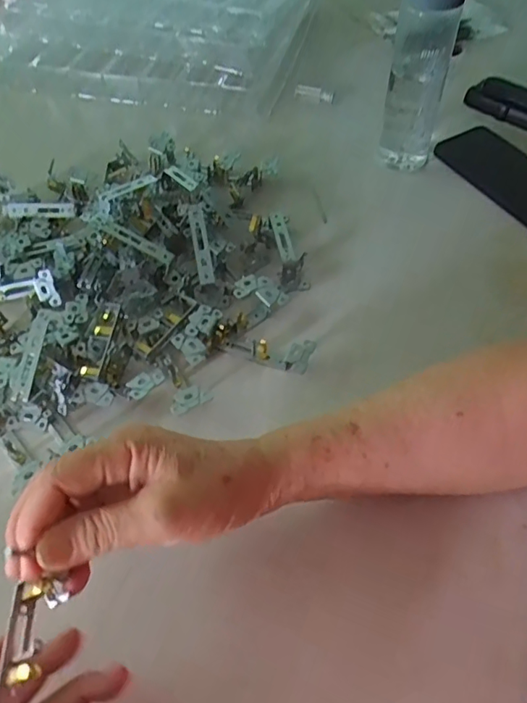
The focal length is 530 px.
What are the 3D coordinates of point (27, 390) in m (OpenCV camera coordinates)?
(-0.186, 0.031, 0.412)

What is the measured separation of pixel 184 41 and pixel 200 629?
0.700m

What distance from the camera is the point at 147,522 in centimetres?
26.9

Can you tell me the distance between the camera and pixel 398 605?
340mm

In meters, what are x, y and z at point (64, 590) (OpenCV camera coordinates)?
(-0.109, 0.130, 0.286)

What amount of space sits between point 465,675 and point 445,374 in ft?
0.603

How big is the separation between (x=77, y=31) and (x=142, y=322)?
0.530 meters

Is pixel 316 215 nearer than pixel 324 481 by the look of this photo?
No

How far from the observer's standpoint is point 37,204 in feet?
1.789

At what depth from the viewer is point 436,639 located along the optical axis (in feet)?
1.084

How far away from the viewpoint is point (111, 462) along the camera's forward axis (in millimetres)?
283

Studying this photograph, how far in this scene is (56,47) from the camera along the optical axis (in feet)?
2.492

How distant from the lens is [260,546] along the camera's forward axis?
350 mm

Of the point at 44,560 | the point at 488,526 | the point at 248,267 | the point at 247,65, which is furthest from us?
the point at 247,65

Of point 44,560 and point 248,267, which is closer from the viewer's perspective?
point 44,560

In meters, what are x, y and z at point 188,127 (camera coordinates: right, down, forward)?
(-0.099, -0.294, 0.691)

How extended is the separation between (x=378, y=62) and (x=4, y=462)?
55.0cm

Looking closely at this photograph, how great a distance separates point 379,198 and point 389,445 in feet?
1.442

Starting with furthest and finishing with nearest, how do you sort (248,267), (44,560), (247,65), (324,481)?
(247,65)
(248,267)
(324,481)
(44,560)

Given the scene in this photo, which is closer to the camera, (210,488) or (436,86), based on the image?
(210,488)

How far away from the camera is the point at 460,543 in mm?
362

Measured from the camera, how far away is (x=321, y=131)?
714 millimetres

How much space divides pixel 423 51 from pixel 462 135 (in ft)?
0.603
